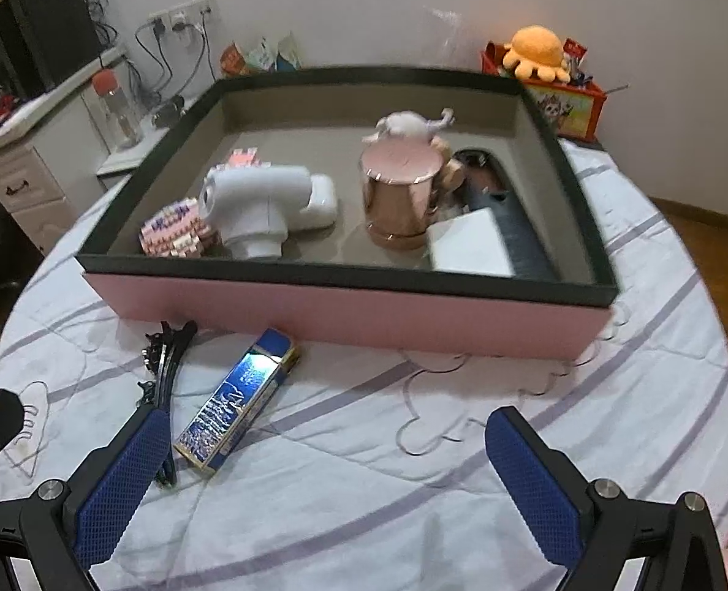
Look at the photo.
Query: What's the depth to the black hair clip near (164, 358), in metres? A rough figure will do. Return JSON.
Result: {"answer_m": 0.18}
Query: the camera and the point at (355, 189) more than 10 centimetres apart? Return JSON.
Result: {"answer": true}
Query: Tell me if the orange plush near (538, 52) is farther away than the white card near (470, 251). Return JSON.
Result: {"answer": true}
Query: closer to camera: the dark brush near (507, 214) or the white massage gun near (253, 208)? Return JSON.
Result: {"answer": "white massage gun"}
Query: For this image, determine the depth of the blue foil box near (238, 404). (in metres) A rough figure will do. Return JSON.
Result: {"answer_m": 0.17}
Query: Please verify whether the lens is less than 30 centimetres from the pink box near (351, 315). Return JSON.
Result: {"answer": true}
